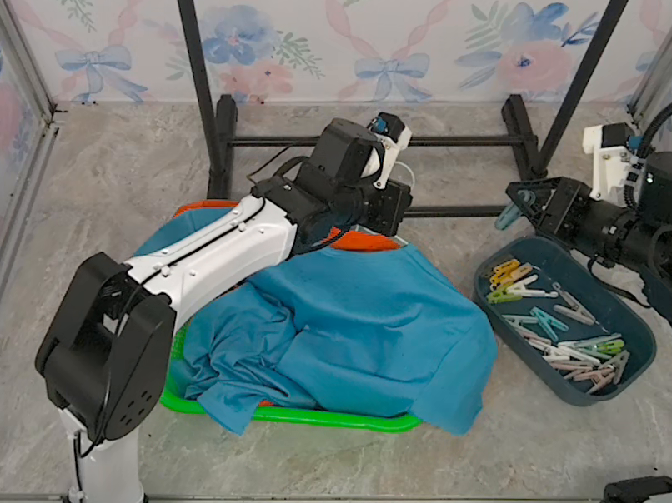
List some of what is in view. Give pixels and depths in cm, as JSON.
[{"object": "black clothes rack", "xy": [528, 164], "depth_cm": 110.8}]
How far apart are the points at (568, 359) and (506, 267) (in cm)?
15.8
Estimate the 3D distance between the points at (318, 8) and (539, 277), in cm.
58.7
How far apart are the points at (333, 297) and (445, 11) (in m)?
0.582
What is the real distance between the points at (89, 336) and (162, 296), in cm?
6.8
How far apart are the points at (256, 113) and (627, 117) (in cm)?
74.5
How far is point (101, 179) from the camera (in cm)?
112.4
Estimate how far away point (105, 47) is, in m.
1.169
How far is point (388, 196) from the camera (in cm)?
78.0
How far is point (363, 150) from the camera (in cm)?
69.6
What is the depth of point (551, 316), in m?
0.941
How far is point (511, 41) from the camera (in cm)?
116.9
